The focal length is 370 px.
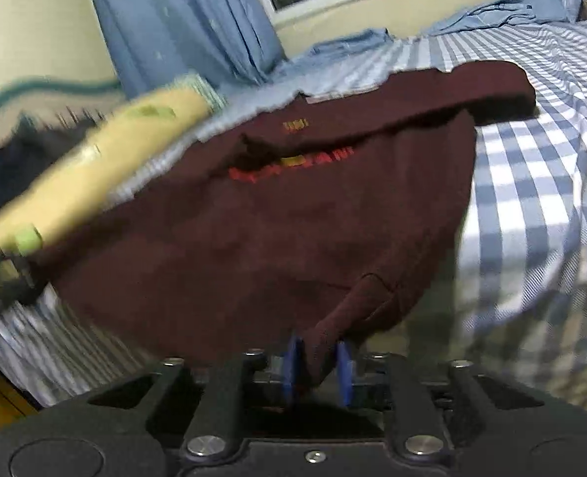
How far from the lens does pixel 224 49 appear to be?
1.529 metres

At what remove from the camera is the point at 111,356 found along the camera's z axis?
0.400 m

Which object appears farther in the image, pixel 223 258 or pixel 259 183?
pixel 259 183

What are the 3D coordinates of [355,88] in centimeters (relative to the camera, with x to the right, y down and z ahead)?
(11.8, -29.2, 67.3)

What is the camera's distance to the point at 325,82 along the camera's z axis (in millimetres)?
877

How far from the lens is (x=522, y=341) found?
194 mm

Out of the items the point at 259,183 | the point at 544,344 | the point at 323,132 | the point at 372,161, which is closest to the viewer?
the point at 544,344

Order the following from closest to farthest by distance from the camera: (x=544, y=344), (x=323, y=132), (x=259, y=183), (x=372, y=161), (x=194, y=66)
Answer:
(x=544, y=344)
(x=372, y=161)
(x=259, y=183)
(x=323, y=132)
(x=194, y=66)

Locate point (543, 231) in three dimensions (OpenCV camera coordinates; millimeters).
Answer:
(140, -5, 173)

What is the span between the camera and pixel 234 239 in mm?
252

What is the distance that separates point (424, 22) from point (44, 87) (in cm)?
174.5

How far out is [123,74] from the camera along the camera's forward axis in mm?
1747

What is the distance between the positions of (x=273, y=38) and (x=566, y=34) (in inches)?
47.25

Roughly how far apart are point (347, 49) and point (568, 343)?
4.725 ft

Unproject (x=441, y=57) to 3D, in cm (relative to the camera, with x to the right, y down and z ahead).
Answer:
(32.4, -41.0, 71.1)

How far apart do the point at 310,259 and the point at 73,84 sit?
1.888 meters

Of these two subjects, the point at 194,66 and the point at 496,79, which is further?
the point at 194,66

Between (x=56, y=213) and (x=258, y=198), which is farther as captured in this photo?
(x=56, y=213)

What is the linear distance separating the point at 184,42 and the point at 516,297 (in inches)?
72.69

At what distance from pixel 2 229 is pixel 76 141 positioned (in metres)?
0.491

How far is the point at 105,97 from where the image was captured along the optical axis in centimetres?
168.2

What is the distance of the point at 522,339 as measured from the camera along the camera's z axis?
0.193 metres

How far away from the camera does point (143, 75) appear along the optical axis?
1.763 m
